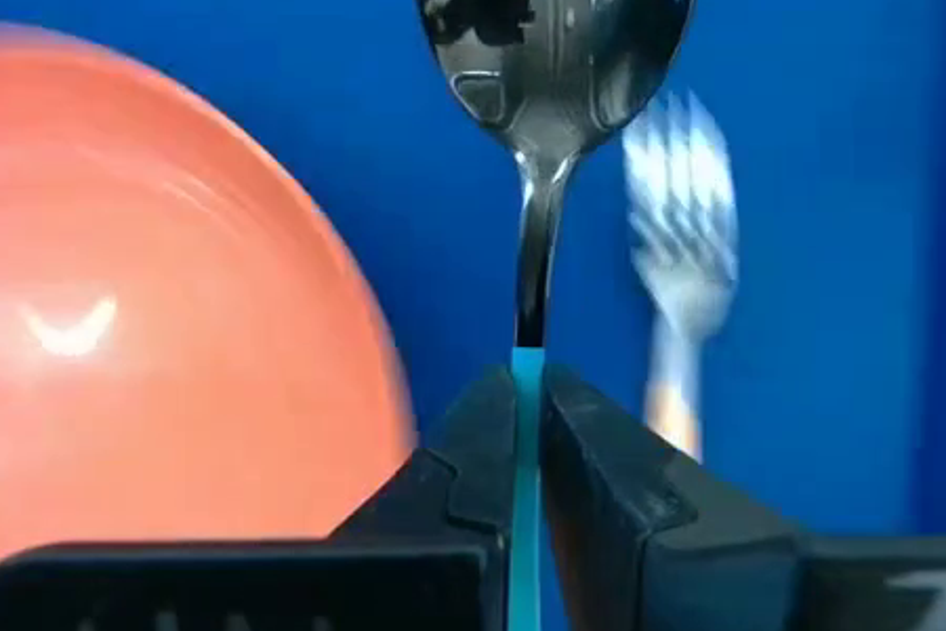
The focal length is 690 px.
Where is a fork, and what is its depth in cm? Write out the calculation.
Location: (677, 165)
Edge pixels: (641, 280), (736, 273)
Apparent span = √((736 − 641)² + (280 − 273)²) = 95 px
Real span ≈ 3.0 cm
Distance from the camera = focal length × real span / apparent span = 690 × 3.0 / 95 = 21.8 cm
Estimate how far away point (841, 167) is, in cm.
21.7
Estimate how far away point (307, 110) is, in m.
0.229
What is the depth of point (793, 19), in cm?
21.5
